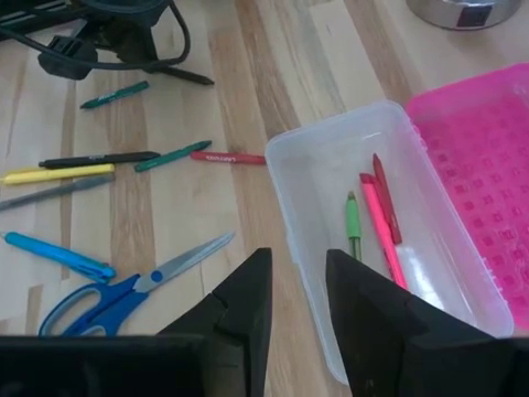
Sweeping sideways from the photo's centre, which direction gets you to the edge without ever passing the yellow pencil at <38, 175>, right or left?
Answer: right
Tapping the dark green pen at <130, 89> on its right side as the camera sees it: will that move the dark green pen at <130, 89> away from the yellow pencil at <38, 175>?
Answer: no
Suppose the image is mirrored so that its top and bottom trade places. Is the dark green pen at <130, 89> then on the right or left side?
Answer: left
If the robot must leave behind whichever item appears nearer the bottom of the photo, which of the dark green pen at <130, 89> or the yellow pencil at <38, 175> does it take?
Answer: the dark green pen
